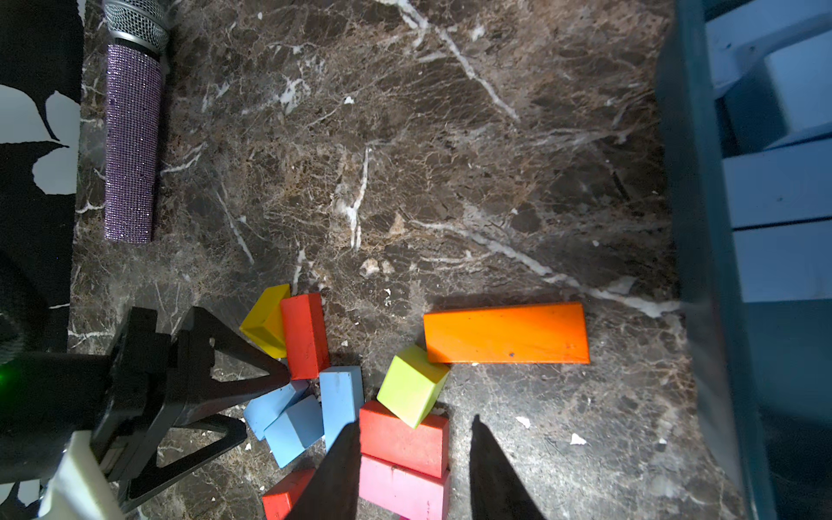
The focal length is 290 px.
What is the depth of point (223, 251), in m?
0.282
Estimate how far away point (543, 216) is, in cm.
17.0
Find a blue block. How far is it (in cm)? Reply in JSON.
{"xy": [342, 388], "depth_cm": 20.8}
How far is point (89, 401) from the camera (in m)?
0.149
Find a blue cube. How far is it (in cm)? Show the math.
Pixel: (296, 430)
Opposite edges: (282, 413), (309, 446)
Size in pixels = √((309 - 282)² + (446 - 413)²) = 43 px
Actual size ≈ 2.9 cm
Depth = focal length · actual size / size in pixels = 290 · 2.9 / 43 = 19.6 cm
